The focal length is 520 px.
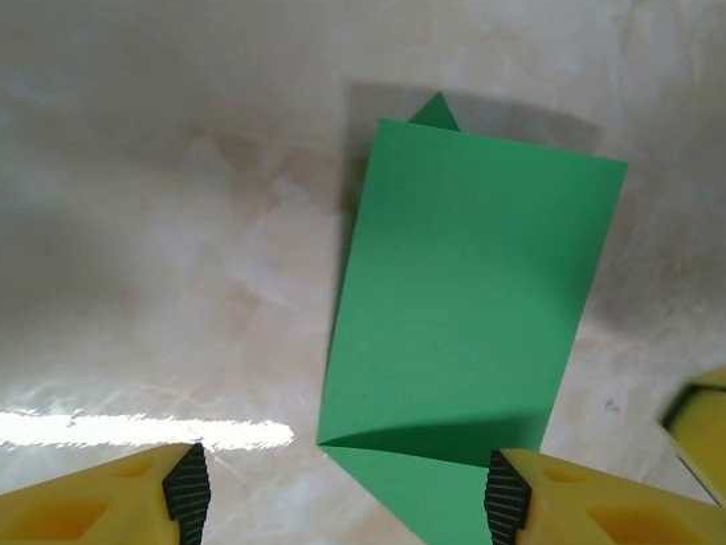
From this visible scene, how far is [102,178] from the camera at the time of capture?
0.353 feet

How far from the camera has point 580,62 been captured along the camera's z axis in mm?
175

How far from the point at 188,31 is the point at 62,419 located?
0.297 feet

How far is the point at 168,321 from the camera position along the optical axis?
0.123 m

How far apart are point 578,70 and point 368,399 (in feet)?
0.418

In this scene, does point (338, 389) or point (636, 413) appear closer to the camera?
point (338, 389)

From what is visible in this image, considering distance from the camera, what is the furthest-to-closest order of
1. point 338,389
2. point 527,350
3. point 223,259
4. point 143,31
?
point 527,350
point 338,389
point 223,259
point 143,31

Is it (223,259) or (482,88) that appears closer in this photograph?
(223,259)

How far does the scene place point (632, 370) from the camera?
24.7 centimetres

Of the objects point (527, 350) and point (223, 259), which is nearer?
point (223, 259)

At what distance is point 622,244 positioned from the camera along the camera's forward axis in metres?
0.215

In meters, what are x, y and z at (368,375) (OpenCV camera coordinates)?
(0.002, 0.031, 0.157)

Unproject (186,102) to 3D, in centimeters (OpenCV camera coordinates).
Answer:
(-3.9, -3.7, 11.3)

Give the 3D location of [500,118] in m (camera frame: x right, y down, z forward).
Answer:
(0.042, -0.047, 0.162)

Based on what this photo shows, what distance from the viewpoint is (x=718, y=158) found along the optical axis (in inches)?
9.39

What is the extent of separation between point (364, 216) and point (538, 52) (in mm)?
79

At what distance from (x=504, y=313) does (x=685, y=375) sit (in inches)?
6.80

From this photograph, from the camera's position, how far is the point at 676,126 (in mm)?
214

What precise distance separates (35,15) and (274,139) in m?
0.053

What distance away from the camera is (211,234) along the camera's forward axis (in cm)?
12.3

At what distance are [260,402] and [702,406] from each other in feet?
0.369

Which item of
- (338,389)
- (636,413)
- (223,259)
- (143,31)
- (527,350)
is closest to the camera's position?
(143,31)

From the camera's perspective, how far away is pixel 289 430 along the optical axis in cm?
15.0
